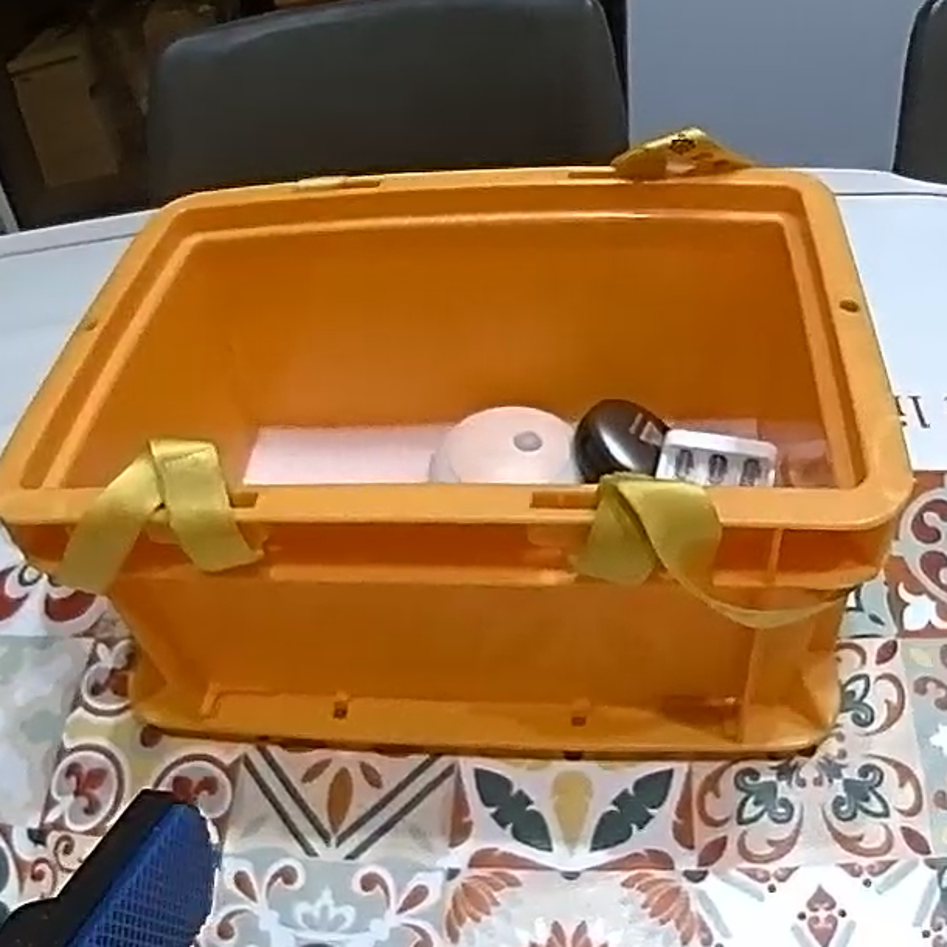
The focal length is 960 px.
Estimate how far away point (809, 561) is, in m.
0.275
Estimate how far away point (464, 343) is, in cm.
43.2
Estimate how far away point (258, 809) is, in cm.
35.5
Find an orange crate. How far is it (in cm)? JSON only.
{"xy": [391, 612], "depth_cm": 31.2}
